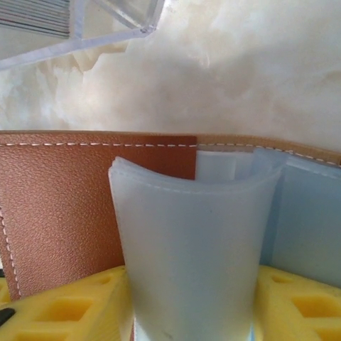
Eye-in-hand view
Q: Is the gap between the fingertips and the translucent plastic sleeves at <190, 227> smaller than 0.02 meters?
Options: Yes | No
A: No
